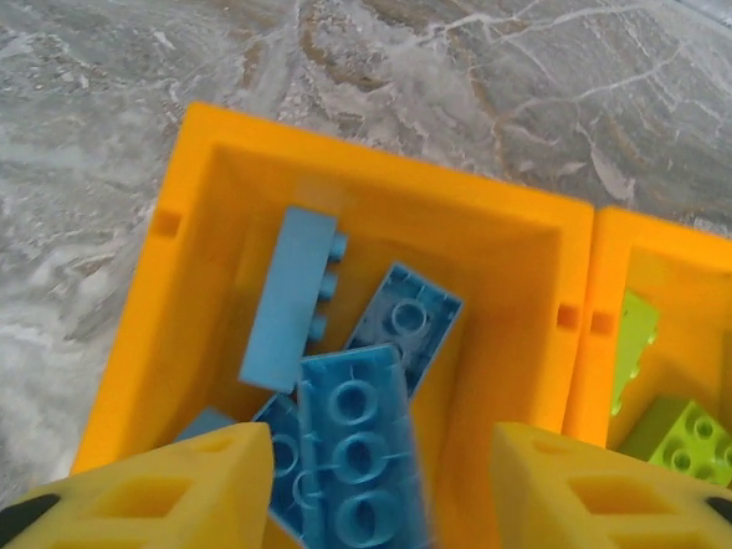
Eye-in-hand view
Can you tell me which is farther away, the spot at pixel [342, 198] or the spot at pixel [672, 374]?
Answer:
spot at pixel [672, 374]
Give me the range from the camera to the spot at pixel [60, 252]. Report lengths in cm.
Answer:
19.8
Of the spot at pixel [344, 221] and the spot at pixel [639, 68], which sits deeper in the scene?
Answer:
spot at pixel [639, 68]
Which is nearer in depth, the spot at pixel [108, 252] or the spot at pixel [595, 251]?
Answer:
spot at pixel [595, 251]
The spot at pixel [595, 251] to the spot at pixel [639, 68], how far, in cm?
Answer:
15.7
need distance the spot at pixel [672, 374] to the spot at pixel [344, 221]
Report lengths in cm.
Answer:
16.0
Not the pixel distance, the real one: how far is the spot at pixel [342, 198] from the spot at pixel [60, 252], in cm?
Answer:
12.6
